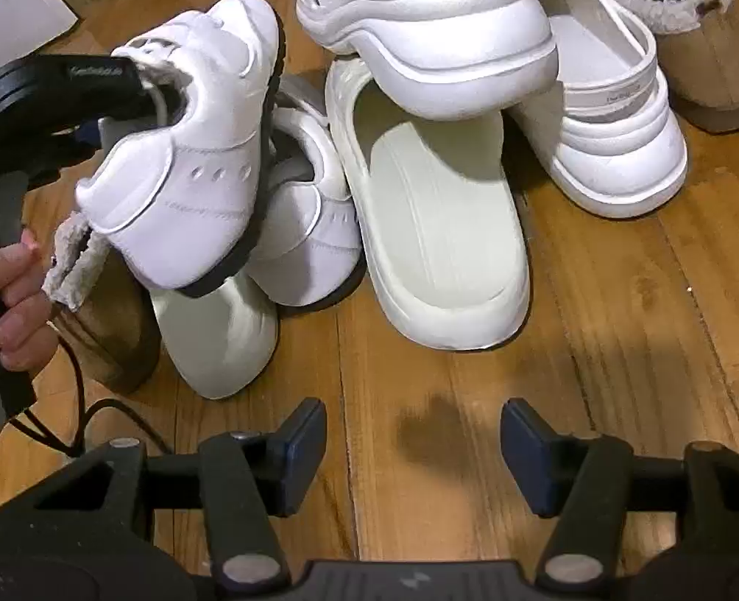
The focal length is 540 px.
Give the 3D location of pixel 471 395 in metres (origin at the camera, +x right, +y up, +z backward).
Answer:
(0.055, -0.051, -0.290)

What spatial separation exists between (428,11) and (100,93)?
15.0cm

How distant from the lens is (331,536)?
0.932 feet

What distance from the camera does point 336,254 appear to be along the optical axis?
0.332 m

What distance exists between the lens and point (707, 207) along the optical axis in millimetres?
277

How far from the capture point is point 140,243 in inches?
9.28

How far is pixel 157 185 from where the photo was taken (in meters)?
0.226

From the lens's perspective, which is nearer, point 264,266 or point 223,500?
point 223,500

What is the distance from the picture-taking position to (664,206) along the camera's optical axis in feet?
0.952

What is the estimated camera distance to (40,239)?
60.4cm

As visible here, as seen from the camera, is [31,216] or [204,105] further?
[31,216]

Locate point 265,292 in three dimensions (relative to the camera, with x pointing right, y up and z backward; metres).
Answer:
(-0.067, 0.005, -0.351)

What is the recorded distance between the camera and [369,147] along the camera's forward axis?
1.036ft

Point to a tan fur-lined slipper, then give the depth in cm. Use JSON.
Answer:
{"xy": [690, 20], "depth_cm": 24.1}

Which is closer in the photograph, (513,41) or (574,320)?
(513,41)

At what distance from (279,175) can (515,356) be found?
0.175m

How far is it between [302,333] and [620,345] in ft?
0.646

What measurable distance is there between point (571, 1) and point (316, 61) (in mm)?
285
